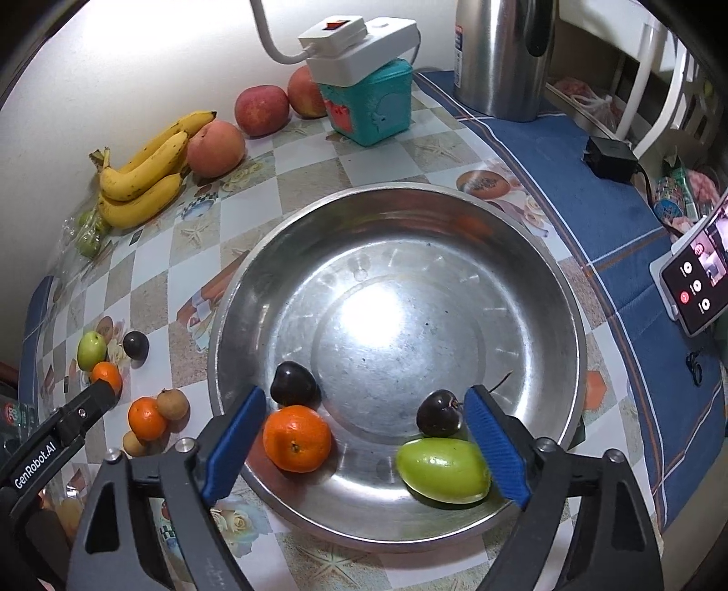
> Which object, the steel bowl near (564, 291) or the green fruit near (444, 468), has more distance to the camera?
the steel bowl
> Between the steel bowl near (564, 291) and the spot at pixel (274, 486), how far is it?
about 213 mm
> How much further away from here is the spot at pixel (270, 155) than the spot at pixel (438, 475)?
about 156 mm
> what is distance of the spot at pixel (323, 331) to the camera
about 192 mm
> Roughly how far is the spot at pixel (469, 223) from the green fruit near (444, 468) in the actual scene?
about 160 mm
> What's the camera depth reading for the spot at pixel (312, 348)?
about 189 mm
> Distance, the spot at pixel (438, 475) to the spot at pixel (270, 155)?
about 342 mm
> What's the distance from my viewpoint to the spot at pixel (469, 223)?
about 184 mm
